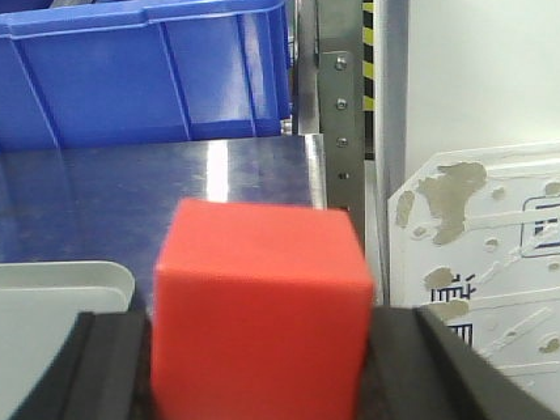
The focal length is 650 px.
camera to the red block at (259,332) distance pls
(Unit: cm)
10.0
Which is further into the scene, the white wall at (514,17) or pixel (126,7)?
white wall at (514,17)
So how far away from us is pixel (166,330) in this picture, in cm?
9.9
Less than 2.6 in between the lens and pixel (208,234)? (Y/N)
N.
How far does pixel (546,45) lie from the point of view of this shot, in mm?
780
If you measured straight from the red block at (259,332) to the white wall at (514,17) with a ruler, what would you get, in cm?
76.1
